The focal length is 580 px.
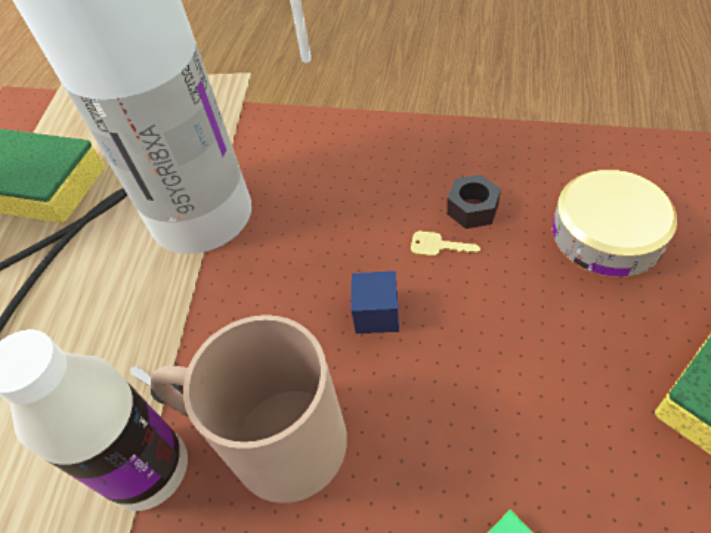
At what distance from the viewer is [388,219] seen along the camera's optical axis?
487 millimetres

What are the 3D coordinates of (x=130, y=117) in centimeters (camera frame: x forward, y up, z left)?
(37.0, 9.4, 14.1)

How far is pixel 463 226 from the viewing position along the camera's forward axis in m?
0.473

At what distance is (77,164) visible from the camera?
520 millimetres

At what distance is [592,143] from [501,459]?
304 millimetres

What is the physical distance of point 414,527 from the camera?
0.345 meters

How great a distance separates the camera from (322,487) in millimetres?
363

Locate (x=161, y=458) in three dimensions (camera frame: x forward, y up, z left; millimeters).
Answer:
(345, -111, 111)

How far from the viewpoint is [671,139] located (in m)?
0.510

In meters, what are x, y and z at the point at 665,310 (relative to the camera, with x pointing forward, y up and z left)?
(0.411, -0.032, -0.223)

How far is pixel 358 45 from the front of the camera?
1.677 metres

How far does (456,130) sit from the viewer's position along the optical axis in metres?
0.544

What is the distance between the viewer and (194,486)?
373 mm

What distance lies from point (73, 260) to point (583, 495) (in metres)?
0.420

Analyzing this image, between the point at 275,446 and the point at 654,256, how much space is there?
0.298 m

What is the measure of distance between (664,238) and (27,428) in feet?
1.326
